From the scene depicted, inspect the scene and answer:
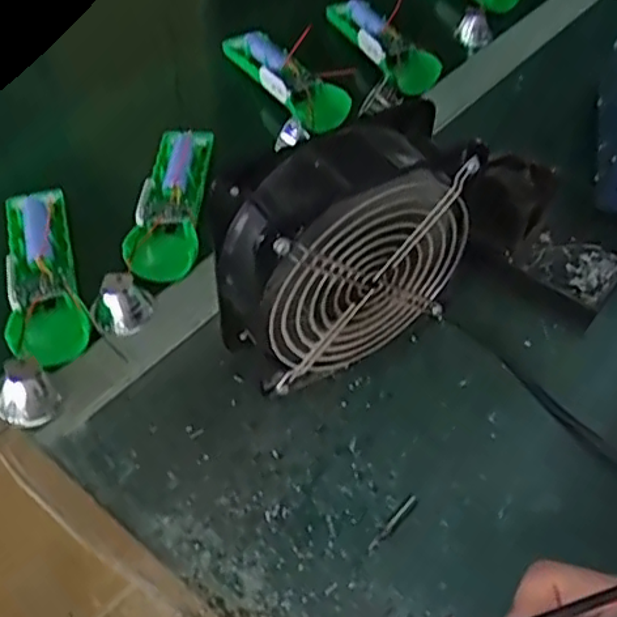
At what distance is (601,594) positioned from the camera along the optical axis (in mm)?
284

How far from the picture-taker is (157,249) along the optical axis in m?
0.496

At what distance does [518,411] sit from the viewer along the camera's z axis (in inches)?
17.59

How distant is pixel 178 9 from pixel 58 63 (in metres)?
0.216

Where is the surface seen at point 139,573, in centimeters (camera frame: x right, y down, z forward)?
(-8.6, 13.4, 37.6)

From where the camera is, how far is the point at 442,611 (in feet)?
1.239

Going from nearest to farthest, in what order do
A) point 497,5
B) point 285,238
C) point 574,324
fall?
point 285,238
point 574,324
point 497,5

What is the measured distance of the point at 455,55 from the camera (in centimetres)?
58.4

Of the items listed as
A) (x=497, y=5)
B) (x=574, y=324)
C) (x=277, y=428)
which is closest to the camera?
(x=277, y=428)

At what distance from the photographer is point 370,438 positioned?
435 mm

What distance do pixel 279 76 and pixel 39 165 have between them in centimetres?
55.8

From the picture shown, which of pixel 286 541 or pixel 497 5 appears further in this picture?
pixel 497 5

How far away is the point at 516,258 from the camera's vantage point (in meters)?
0.475

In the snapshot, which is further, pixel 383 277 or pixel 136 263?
pixel 136 263

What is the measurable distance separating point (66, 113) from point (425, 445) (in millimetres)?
727

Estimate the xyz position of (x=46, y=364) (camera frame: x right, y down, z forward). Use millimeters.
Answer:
(-157, 33, 447)

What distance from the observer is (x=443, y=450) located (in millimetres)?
433

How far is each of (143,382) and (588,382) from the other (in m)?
0.271

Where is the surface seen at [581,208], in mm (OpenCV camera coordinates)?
(193, -71, 531)

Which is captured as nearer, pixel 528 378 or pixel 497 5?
pixel 528 378

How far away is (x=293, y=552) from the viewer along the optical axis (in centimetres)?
39.3

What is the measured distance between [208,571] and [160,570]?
0.025 meters

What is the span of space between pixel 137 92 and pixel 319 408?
0.587 metres
